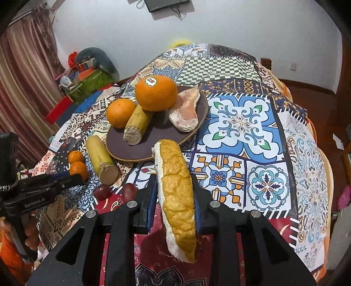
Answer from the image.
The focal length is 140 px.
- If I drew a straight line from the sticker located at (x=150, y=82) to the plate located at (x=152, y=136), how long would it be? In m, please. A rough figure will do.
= 0.08
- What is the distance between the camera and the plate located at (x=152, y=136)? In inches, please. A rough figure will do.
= 8
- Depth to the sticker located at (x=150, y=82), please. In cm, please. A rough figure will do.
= 17
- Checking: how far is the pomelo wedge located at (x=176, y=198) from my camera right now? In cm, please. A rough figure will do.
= 8
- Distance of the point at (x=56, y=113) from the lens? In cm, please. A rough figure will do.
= 79
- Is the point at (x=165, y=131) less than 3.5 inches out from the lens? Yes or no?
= No
